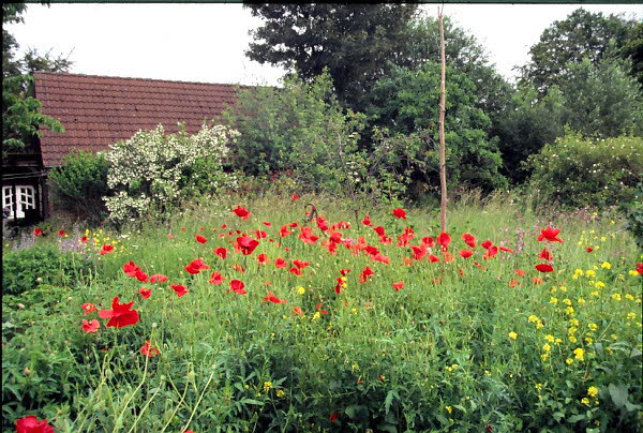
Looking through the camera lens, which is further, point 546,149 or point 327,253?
point 546,149

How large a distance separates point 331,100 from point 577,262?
333 inches

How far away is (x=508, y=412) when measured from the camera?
69.7 inches

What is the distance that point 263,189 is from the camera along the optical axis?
312 inches

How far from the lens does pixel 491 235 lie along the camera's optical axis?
4254mm

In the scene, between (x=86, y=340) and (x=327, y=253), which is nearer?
(x=86, y=340)

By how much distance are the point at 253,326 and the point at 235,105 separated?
1085 cm

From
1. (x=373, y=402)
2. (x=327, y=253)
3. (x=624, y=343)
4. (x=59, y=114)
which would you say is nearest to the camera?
(x=624, y=343)

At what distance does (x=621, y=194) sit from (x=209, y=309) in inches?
232

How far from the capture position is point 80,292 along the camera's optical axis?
2455 millimetres

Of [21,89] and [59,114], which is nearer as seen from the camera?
[21,89]

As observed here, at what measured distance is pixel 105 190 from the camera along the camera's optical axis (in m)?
9.20

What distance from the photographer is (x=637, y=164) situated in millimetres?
6922

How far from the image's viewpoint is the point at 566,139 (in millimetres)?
8273

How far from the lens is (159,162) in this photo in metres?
8.70

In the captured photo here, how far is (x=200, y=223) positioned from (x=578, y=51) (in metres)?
10.5

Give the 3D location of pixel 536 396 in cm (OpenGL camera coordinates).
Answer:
(76, -64, -178)

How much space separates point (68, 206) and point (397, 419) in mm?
9142

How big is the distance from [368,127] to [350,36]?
199 centimetres

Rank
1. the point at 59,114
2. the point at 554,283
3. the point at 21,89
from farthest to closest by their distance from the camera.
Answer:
the point at 59,114
the point at 554,283
the point at 21,89

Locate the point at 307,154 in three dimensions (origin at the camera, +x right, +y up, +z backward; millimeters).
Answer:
(-237, 1007, -8195)

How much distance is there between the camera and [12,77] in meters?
1.05

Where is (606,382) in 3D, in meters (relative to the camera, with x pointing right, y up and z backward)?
(0.93, -0.54, -1.64)
